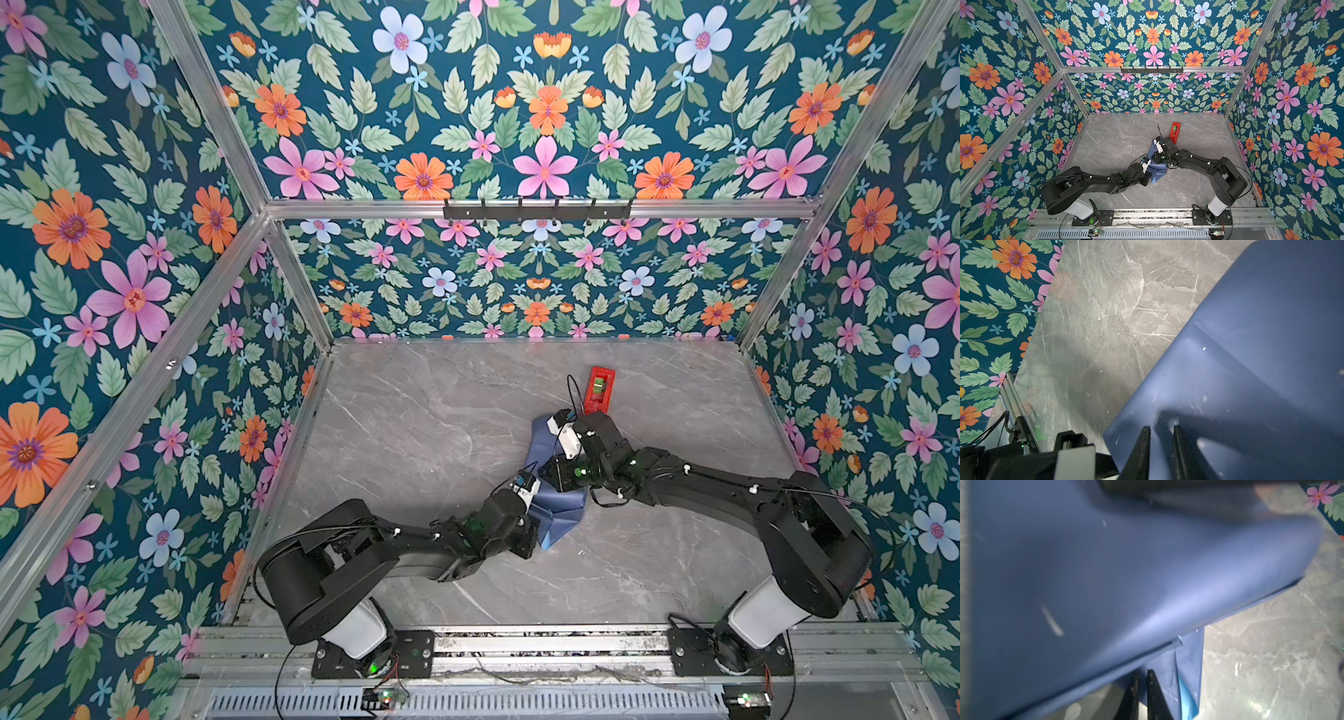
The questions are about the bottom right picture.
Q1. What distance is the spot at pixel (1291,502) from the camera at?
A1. 30.8 cm or so.

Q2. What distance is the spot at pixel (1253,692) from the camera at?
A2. 13.6 cm or so.

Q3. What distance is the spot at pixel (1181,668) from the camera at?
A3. 11.8 cm or so.

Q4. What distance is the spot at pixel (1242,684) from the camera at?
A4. 13.5 cm or so.

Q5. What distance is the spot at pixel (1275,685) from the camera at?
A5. 14.8 cm or so.

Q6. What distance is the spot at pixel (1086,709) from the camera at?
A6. 9.2 cm or so.

